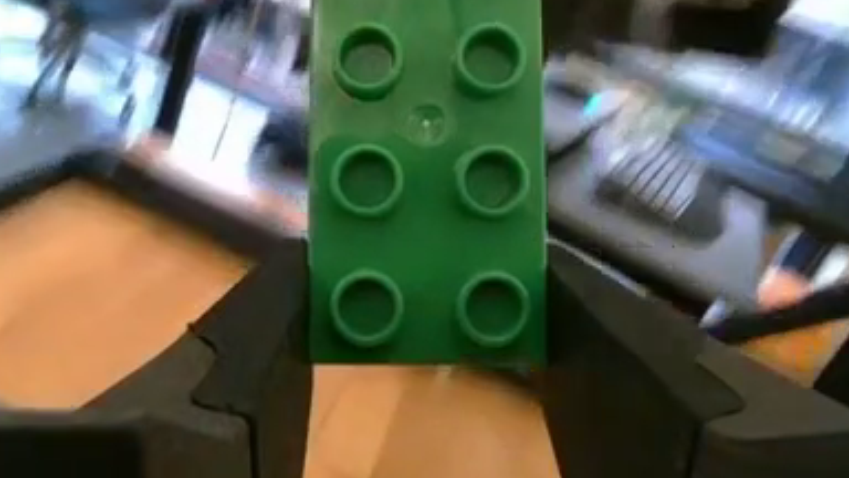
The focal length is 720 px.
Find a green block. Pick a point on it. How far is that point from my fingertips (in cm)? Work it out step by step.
Where the fingertips would meet: pixel (426, 282), depth ≈ 11.0 cm
Green block: pixel (425, 60), depth ≈ 10.0 cm
Forward = object depth − fingertip depth = 10.0 − 11.0 = -1.0 cm
Right of the fingertips ≈ -0.1 cm
Down from the fingertips ≈ -3.2 cm
Straight-line distance = √(forward² + right² + down²) = √((-1.0)² + (-0.1)² + (-3.2)²) = 3.4 cm
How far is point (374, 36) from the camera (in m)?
0.099
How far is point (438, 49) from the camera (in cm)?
10.0
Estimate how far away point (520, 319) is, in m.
0.094
